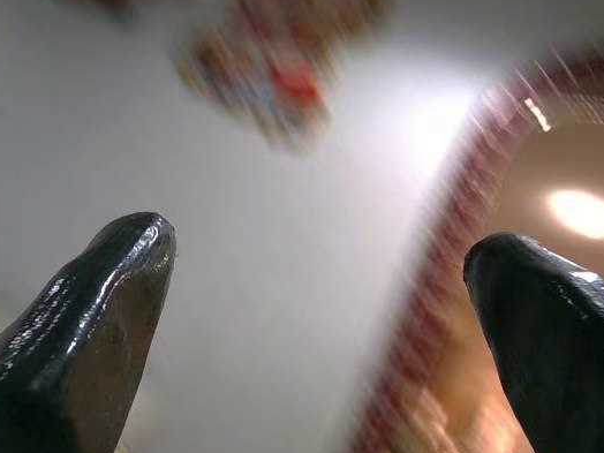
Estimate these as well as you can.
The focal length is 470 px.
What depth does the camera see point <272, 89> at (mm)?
Around 976 millimeters.

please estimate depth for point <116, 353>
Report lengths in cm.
Around 7.1 centimeters.

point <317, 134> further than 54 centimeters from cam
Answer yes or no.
Yes.

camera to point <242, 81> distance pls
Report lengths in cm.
Around 97.5 centimeters.

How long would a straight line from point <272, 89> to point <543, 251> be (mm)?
Around 943 millimeters.

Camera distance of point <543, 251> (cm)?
Around 8.8 centimeters.

